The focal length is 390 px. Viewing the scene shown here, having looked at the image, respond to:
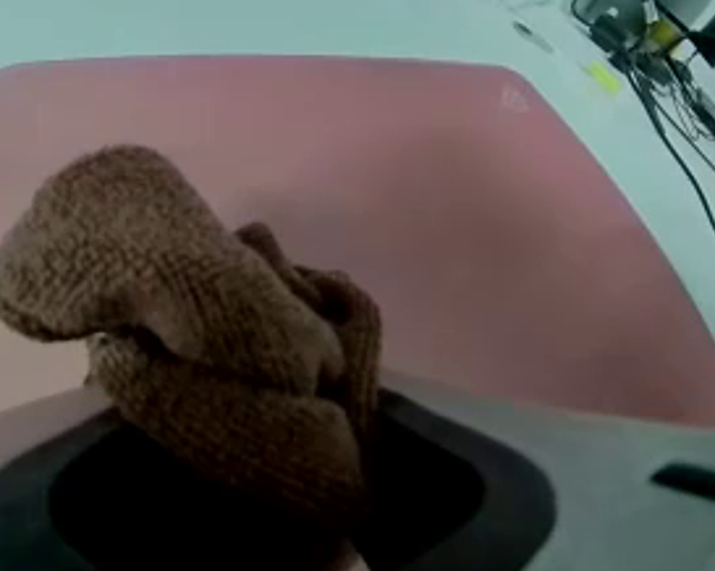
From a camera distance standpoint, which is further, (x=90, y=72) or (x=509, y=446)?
(x=90, y=72)

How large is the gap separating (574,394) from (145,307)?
20.7 cm

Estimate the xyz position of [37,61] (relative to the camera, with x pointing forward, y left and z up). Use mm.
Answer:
(136, 161, 109)

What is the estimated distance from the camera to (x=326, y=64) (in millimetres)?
230

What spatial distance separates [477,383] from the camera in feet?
0.58

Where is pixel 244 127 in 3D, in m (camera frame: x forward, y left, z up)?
(0.179, 0.054, 0.078)

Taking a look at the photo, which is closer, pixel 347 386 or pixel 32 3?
pixel 347 386

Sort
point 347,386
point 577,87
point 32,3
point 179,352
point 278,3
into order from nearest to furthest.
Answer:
point 179,352
point 347,386
point 32,3
point 278,3
point 577,87

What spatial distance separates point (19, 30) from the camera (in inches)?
5.39

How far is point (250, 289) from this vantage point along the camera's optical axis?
68mm

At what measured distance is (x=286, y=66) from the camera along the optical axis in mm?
212

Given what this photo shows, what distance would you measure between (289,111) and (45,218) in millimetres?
168

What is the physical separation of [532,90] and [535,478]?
378 mm

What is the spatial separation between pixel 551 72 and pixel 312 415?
19.25 inches

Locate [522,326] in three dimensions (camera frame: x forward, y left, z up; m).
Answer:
(0.202, -0.082, -0.022)

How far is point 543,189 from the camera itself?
0.27 m

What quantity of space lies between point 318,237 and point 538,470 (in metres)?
0.12

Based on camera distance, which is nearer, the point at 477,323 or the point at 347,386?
the point at 347,386

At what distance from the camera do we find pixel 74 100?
0.14 metres

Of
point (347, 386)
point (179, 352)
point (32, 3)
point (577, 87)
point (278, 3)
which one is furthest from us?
point (577, 87)

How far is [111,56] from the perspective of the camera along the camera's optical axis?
15.9cm

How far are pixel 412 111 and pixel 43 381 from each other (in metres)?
0.24

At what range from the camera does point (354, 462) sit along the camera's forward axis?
7.9 centimetres
